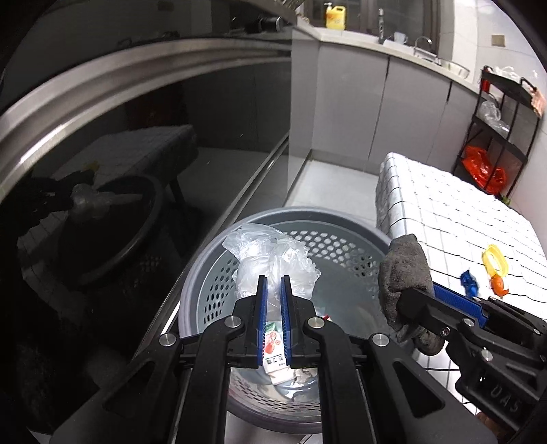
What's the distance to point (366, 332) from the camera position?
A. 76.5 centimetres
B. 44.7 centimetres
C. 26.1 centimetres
C
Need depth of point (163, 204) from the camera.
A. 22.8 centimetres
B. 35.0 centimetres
A
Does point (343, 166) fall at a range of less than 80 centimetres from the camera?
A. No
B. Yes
A
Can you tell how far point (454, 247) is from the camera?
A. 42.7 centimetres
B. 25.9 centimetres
B
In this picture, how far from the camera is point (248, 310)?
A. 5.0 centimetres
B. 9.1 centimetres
B
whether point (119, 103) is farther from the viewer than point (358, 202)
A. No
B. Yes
A
